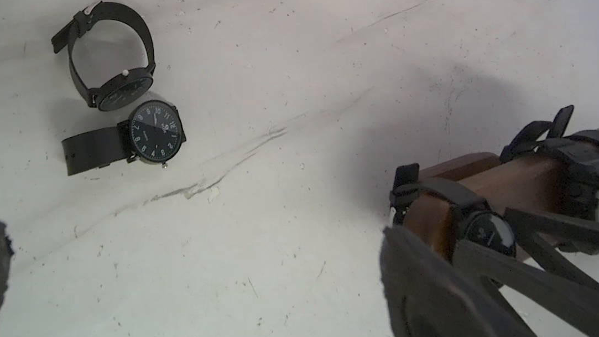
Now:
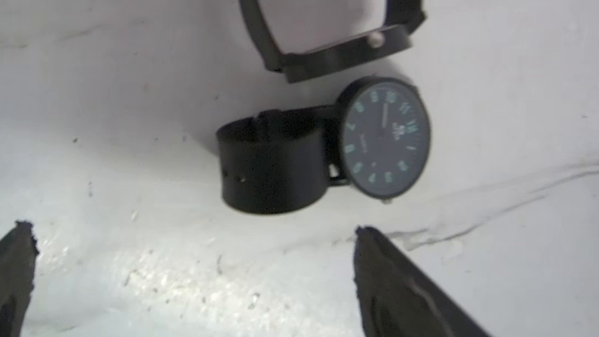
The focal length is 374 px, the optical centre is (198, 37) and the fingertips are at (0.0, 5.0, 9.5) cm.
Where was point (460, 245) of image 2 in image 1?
[216, 190]
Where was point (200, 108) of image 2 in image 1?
[55, 138]
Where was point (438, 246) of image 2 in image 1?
[204, 193]
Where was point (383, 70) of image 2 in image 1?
[152, 97]
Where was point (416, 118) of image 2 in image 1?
[174, 120]
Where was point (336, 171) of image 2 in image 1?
[133, 154]
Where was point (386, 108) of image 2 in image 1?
[156, 116]
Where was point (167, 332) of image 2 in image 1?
[46, 285]
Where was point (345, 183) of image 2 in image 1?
[137, 159]
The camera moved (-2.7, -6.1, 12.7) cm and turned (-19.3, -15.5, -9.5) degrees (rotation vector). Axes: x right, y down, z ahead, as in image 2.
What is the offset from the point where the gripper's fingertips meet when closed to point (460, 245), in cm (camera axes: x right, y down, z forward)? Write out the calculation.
Same point in image 1: (216, 190)
Lens distortion: small
Without the rotation = (216, 190) rotated by (19.3, 15.5, 9.5) degrees = (301, 69)
Parallax in y = 69 - 245 = -176 px
Pixels from centre = 69 - 37 = 32 px
Depth = (focal length * move down - pixels from centre * move ahead) / parallax = (374 * (-6.1) - 32 * 12.7) / (-176) = (-2281.4 - 406.4) / (-176) = -2687.8 / (-176) = 15.3 cm
Right of the camera ≈ 10.8 cm
Down from the camera ≈ 8.0 cm
From the fingertips = (right, down, depth) - fingertips = (10.8, 8.0, 15.3) - (0.0, 5.0, 9.5) = (10.8, 3.0, 5.8) cm
If I closed now, would that point be between the fingertips? no
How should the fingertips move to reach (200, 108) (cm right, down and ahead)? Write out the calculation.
Same point in image 1: (55, 138)
Lens distortion: small
Without the rotation = (55, 138) rotated by (19.3, 15.5, 9.5) degrees = (162, -7)
Parallax in y = -7 - 108 = -115 px
Pixels from centre = -7 - 37 = -44 px
Depth = (focal length * move down - pixels from centre * move ahead) / parallax = (374 * (-6.1) - (-44) * 12.7) / (-115) = (-2281.4 - (-558.8)) / (-115) = -1722.6 / (-115) = 15.0 cm
Right of the camera = (x - centre x) * depth / focal length = (200 - 198) * 15.0 / 374 = 0.1 cm
Down from the camera = (y - centre y) * depth / focal length = (108 - 37) * 15.0 / 374 = 2.8 cm
From the fingertips = (right, down, depth) - fingertips = (0.1, 2.8, 15.0) - (0.0, 5.0, 9.5) = (0.1, -2.2, 5.5) cm
If I closed now, would that point be between the fingertips? no
